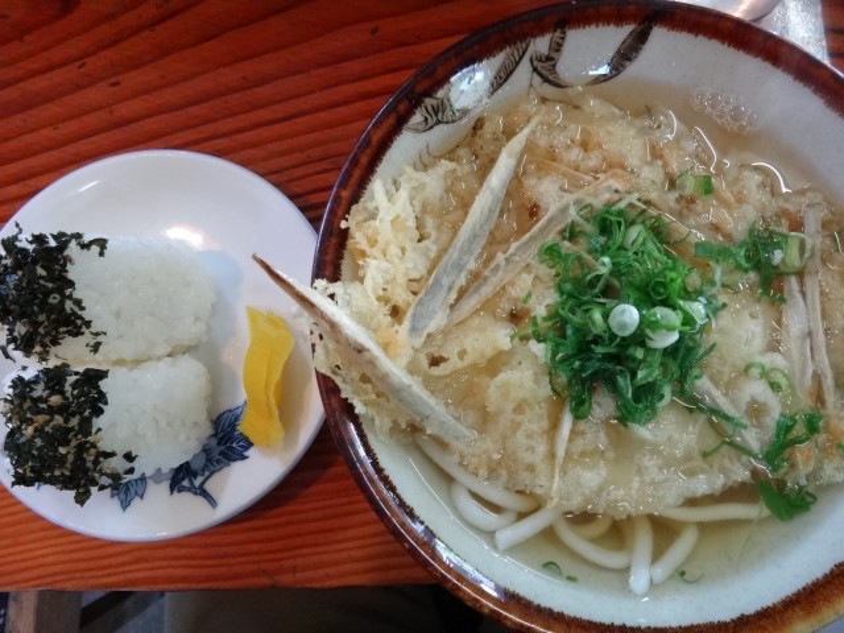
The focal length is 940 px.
Quick one: pixel x=178, y=190 nearer the lens than pixel x=488, y=401?
no

Work out how far the yellow pickled radish at x=265, y=376 is from the white rice ball at x=139, y=301. Roughly is fine.
around 2 inches

Distance, pixel x=488, y=401 to pixel x=702, y=57? Roughly is fine.
around 5 inches

Range to the white rice ball at x=139, y=301? Roughly is fine.
around 14 inches

What is the depth value of the yellow pickled radish at x=265, y=376? Roughly is fine.
around 13 inches

How far does pixel x=307, y=474 lie from the point of view of this shot? Roughly is fine.
around 13 inches

Length of the straight line joining pixel x=307, y=474 and pixel x=178, y=190? Roughly is fine.
around 5 inches

What's the distance from my viewpoint to pixel x=702, y=57? Roughly is fine.
around 12 inches

